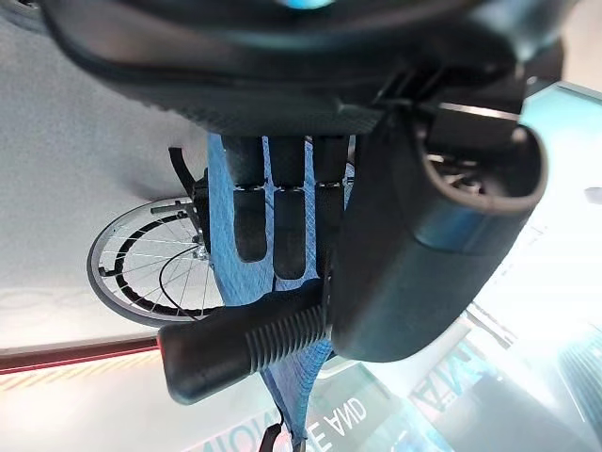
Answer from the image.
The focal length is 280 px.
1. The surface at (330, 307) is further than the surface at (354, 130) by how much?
2.1 cm more distance.
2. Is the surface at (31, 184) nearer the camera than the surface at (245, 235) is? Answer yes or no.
No
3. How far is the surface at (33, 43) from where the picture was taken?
Close to 47.7 cm.
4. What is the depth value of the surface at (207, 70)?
I'd say 4.7 cm.
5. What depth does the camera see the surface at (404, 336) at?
About 7.2 cm from the camera.
